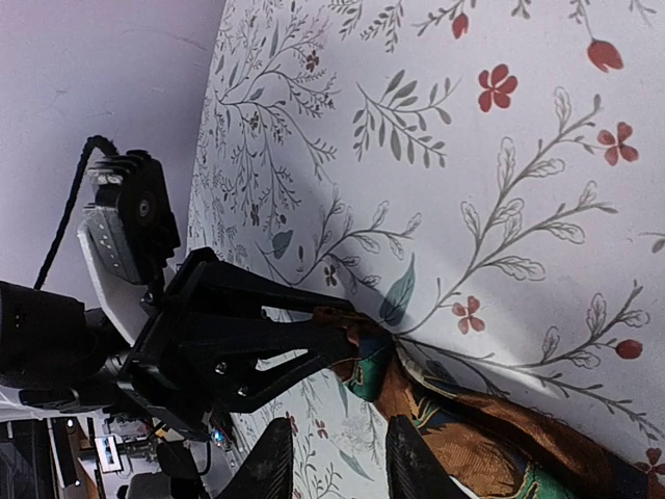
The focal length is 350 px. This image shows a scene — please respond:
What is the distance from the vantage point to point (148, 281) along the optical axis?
140mm

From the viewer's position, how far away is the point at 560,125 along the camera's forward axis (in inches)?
3.37

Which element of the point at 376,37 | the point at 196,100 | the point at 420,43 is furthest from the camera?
the point at 196,100

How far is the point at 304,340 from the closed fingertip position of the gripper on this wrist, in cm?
6.0

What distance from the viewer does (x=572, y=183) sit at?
0.279ft

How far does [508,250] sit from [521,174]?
2.5 cm

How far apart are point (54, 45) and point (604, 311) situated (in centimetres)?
57.1

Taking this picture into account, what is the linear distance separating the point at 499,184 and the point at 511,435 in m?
0.08

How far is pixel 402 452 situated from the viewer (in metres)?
0.07

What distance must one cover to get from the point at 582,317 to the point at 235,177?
29.0cm

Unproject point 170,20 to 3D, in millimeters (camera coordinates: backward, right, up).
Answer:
(-376, -220, 305)

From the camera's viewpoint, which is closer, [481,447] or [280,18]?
[481,447]

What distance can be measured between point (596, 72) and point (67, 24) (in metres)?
0.53

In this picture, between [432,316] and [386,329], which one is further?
[386,329]

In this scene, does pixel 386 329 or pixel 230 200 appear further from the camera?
pixel 230 200

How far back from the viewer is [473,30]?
0.345 feet

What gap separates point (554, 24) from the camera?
80 millimetres

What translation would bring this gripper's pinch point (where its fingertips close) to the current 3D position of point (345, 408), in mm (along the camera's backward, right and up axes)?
(-92, 5, -38)

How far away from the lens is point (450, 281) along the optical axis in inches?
4.93

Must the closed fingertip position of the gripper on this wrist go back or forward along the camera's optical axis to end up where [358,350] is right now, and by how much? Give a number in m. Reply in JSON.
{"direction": "forward", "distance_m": 0.053}

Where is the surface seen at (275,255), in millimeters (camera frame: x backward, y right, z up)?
(-246, -41, -6)

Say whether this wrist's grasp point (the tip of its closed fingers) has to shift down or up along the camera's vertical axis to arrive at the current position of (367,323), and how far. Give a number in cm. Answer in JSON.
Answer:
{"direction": "up", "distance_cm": 1.8}

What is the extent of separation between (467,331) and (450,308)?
11mm

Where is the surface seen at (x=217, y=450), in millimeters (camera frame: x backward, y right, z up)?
(-470, -181, -317)

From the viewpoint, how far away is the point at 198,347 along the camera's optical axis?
145 mm

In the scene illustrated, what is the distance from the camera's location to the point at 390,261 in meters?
0.15

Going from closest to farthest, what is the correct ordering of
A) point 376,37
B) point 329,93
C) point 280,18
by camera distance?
1. point 376,37
2. point 329,93
3. point 280,18
